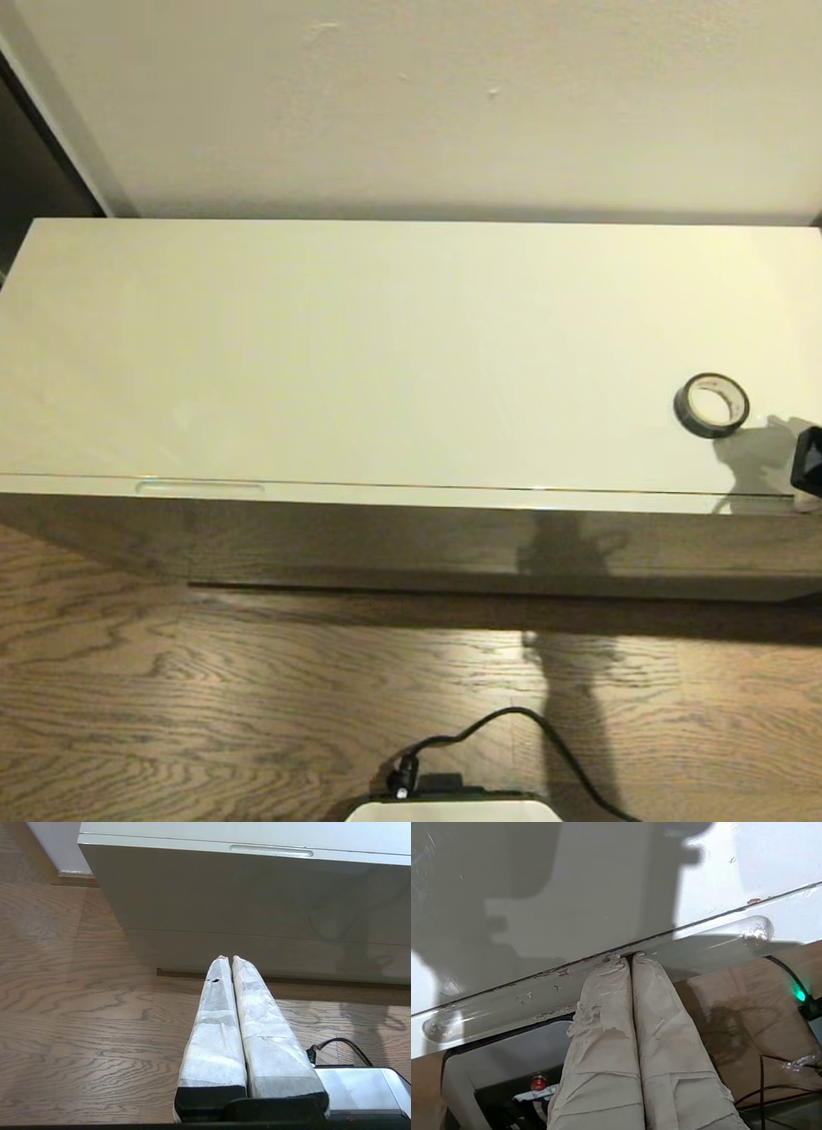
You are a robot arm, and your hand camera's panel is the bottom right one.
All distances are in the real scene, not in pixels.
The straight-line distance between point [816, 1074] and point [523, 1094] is 29.3 inches.
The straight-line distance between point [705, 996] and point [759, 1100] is 15.6 inches.
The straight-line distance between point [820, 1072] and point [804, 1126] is 7.4 inches.
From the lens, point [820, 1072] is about 39.0 inches away.
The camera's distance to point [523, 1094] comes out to 27.6 inches.
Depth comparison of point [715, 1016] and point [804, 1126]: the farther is point [804, 1126].
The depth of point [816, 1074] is 39.3 inches.
